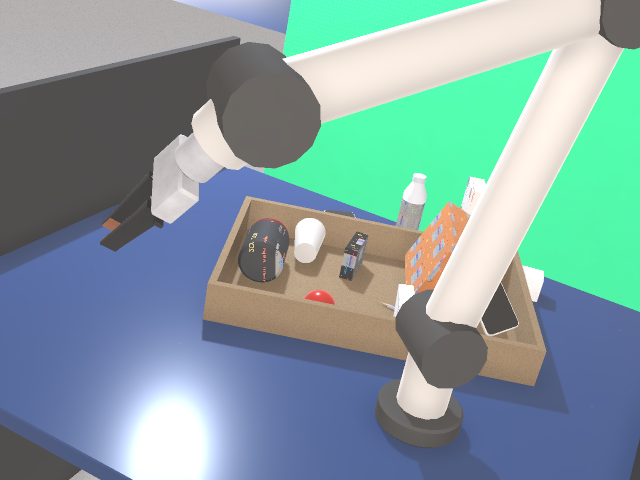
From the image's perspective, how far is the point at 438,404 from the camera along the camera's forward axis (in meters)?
1.28

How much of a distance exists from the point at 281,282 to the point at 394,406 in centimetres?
43.6

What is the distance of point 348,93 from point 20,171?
84.6 cm

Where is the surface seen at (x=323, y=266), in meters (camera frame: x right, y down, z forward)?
(0.007, 0.055, 1.743)

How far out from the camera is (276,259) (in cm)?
160.5

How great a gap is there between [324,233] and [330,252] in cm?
4.6

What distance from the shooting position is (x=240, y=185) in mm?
2050

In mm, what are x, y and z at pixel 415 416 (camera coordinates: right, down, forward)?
(147, 271, 1287)

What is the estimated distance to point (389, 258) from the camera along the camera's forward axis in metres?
1.83

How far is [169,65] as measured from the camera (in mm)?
1830

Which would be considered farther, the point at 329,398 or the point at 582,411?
the point at 582,411

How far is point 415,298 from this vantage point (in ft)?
4.20

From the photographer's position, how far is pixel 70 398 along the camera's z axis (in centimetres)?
123.6

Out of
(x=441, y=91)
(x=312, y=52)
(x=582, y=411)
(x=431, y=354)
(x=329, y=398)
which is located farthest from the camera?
(x=441, y=91)

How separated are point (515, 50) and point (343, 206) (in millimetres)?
1082

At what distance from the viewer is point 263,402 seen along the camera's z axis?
1309 millimetres

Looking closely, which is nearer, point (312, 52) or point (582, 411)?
point (312, 52)
